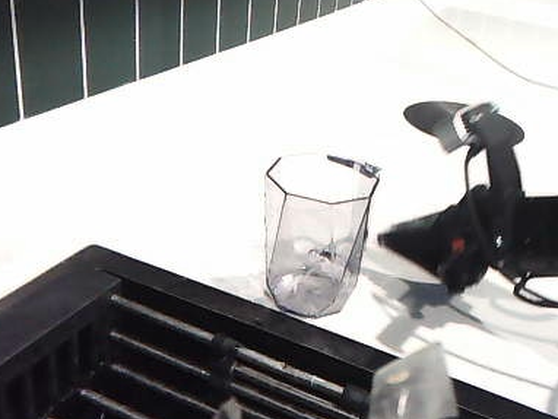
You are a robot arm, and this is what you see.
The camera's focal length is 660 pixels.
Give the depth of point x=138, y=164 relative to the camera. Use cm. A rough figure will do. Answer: 68 centimeters
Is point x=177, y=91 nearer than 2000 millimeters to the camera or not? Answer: Yes
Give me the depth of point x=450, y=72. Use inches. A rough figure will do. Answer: 43 inches
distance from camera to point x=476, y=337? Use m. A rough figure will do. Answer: 0.49 meters
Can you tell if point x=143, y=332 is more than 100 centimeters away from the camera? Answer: No
